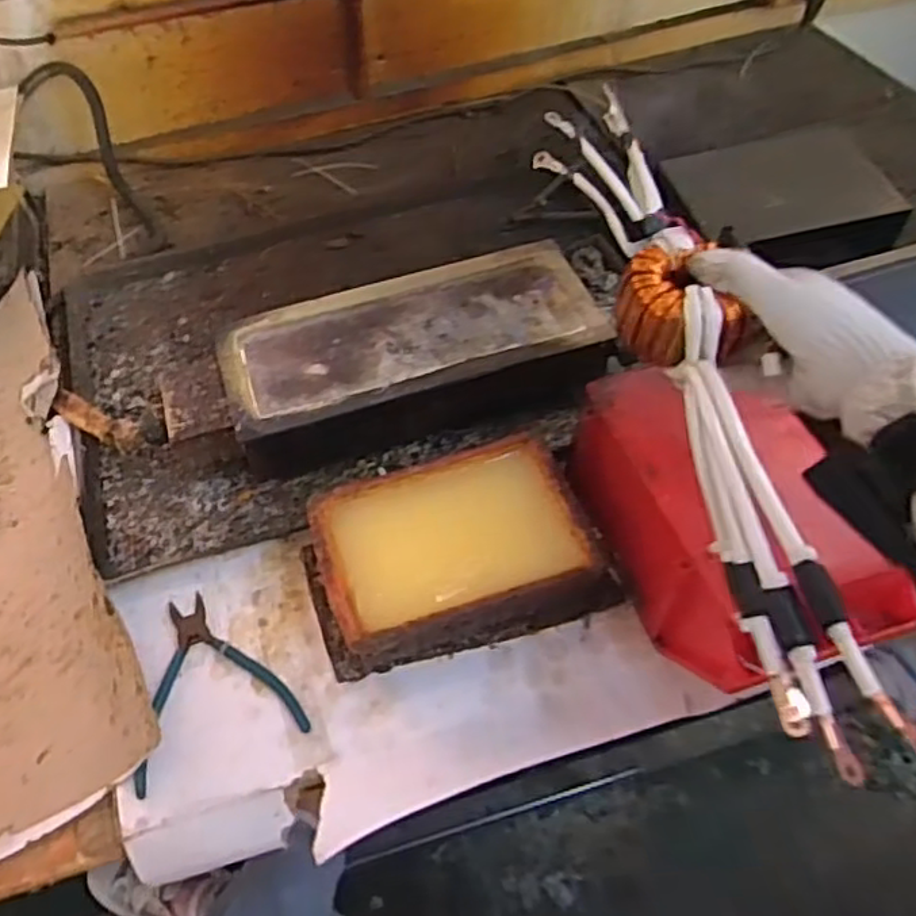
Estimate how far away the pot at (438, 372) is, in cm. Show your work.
Opposite edges: (229, 409), (601, 306)
Real size ≈ 36.2 cm
Size in the image = sqrt((601 - 229)^2 + (409 - 306)^2) = 386 px
Focal length ≈ 790 px
Distance = focal length * real size / size in the image = 790 * 36.2 / 386 = 74.1 cm
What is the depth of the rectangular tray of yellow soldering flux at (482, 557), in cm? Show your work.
Opposite edges: (309, 594), (585, 516)
Real size ≈ 22.9 cm
Size in the image = sqrt((585 - 309)^2 + (594 - 516)^2) = 287 px
Distance = focal length * real size / size in the image = 790 * 22.9 / 287 = 63.0 cm
